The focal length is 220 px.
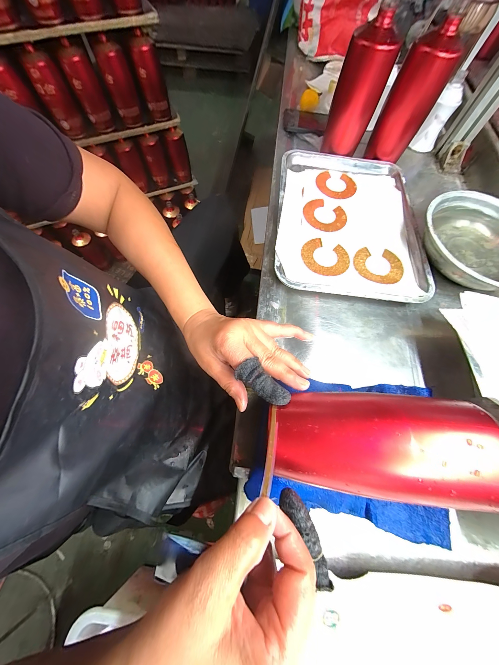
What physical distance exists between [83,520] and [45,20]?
1.105 metres

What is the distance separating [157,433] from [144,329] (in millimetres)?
140

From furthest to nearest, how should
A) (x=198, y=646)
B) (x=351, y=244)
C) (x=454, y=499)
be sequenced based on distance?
(x=351, y=244) > (x=454, y=499) > (x=198, y=646)

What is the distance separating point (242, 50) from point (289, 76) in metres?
1.792

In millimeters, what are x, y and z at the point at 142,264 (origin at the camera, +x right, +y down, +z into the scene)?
(-141, -90, 291)

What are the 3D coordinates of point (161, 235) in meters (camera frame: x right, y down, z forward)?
(-0.118, -0.130, 0.296)

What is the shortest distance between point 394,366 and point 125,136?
1.114m

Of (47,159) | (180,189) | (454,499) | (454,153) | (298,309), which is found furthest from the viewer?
(180,189)

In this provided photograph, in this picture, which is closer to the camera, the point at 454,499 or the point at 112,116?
the point at 454,499

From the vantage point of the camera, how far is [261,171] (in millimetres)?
1158

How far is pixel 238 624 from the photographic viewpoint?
11.6cm

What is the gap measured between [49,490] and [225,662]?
0.469 ft

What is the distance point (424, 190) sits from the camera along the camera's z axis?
513 mm

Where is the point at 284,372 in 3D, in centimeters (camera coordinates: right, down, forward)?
(3.5, 4.0, 22.2)

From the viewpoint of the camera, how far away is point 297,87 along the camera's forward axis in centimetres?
70.5

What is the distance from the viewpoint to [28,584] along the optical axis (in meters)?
0.687

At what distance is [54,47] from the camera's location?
602mm

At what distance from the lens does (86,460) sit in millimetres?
181

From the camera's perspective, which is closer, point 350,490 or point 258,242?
point 350,490

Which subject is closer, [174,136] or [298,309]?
[298,309]

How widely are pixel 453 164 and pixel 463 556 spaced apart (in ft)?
2.385

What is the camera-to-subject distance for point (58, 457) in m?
0.161

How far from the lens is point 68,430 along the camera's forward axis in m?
0.173
